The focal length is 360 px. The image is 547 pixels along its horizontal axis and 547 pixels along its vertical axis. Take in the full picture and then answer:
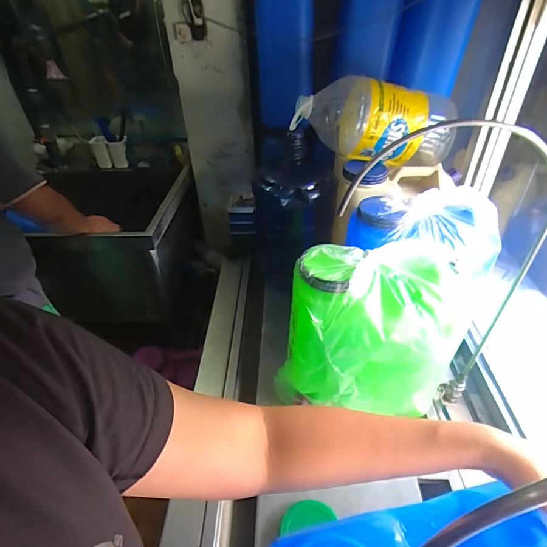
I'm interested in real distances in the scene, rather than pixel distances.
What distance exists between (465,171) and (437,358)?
578 millimetres

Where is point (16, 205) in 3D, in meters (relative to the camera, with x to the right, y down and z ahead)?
(-0.644, -0.170, 0.906)

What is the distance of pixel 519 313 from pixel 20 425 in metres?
1.264

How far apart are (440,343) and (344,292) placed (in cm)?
22.3

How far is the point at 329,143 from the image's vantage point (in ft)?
3.403

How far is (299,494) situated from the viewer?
0.711 metres

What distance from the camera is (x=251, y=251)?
1.463 m

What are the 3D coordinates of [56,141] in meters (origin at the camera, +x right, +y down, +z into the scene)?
(-0.910, -0.555, 1.518)

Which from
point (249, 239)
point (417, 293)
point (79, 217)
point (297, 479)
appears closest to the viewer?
point (297, 479)

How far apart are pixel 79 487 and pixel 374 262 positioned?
1.830 feet

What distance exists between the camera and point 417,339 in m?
0.627

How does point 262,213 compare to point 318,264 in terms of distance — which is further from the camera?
point 262,213

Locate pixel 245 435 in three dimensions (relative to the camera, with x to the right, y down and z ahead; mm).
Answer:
(-26, 149, 332)

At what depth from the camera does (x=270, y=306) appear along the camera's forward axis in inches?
44.74

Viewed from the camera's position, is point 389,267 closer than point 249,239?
Yes

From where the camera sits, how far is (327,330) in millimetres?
647

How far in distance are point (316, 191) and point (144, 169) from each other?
845 mm

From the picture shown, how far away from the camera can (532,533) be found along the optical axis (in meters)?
0.326

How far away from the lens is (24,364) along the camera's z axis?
7.65 inches

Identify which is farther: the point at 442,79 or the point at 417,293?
the point at 442,79

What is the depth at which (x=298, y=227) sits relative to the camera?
1069mm

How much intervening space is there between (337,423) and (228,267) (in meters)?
1.044

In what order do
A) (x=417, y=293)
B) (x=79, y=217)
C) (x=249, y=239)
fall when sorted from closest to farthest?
1. (x=417, y=293)
2. (x=79, y=217)
3. (x=249, y=239)
